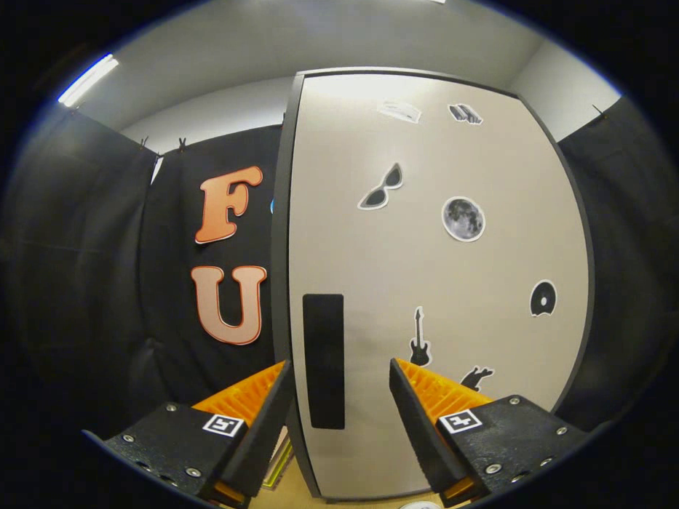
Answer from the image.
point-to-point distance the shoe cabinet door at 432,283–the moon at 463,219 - 7.8 cm
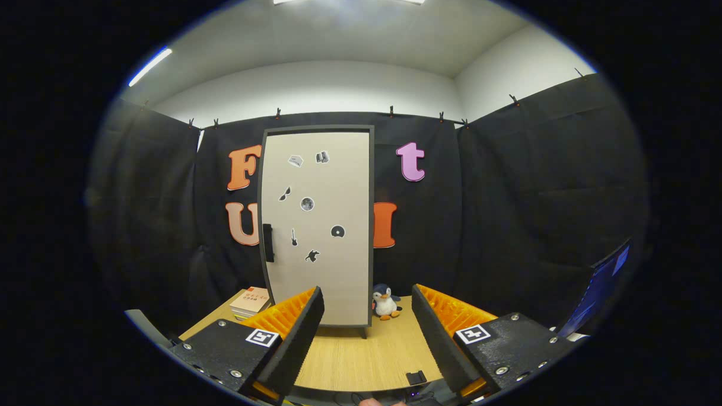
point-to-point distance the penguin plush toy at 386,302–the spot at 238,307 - 68.3 cm
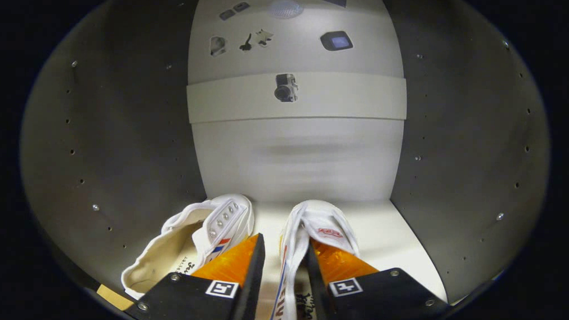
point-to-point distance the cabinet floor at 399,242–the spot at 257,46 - 36.5 cm
